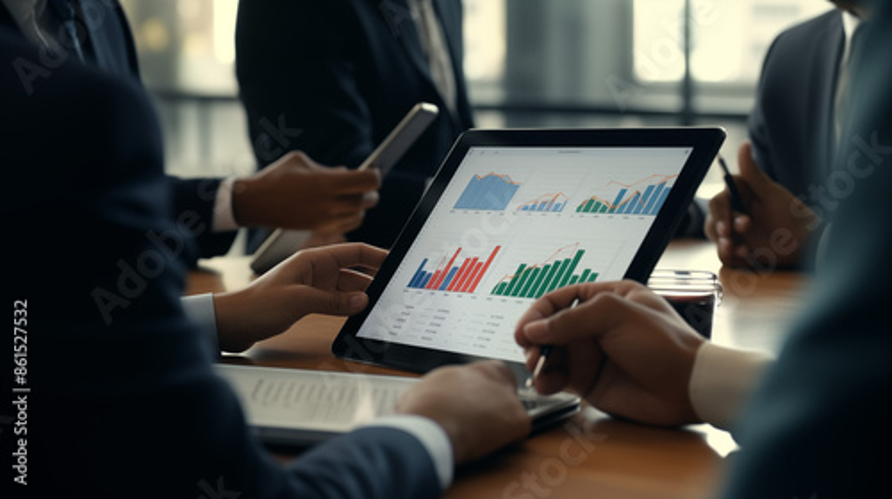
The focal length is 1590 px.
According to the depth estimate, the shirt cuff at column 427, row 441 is 3.8 ft from the camera.
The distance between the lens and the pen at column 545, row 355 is 4.2 ft.
